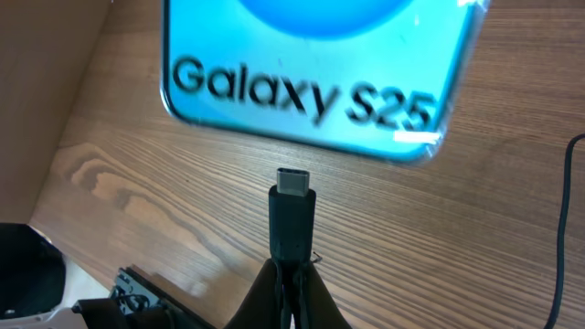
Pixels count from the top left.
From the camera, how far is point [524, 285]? The camera is 28.6 cm from point [524, 285].
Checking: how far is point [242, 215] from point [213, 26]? My estimate is 40.0 cm.
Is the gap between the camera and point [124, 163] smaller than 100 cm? Yep.
